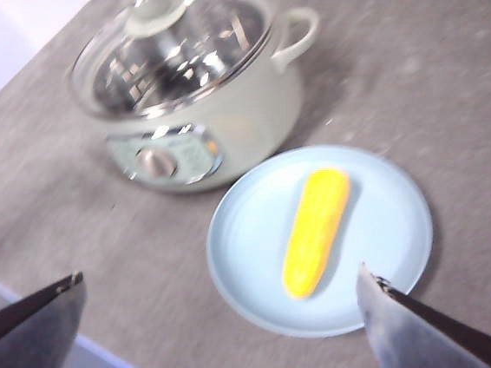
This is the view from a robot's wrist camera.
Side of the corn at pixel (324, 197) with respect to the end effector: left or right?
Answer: right
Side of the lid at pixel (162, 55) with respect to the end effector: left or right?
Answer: left
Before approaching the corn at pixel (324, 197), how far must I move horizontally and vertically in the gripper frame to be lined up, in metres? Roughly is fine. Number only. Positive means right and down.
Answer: 0.09, 0.05
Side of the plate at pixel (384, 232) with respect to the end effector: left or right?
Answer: right
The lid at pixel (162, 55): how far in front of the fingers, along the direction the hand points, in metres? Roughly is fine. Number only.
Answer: 0.43
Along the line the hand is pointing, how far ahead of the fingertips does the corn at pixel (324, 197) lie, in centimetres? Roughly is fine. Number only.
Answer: 22
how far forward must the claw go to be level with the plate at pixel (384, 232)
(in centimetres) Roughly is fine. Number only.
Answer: 21
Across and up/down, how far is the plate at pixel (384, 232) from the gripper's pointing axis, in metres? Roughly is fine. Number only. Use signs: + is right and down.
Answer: 0.15, 0.08
